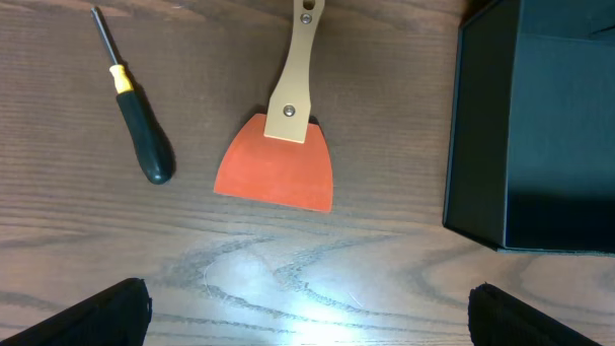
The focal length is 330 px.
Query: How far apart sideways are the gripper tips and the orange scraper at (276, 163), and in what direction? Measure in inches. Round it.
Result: 1 in to the left.
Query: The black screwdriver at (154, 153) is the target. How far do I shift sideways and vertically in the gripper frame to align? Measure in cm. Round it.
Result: 12 cm to the left and 2 cm down.
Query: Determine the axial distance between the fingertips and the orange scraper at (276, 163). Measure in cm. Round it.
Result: 18 cm.
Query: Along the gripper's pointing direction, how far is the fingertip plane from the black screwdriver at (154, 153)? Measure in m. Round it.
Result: 0.17 m.
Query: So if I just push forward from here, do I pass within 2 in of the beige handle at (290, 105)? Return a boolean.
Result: True
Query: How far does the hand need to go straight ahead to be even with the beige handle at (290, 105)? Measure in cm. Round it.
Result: 20 cm.
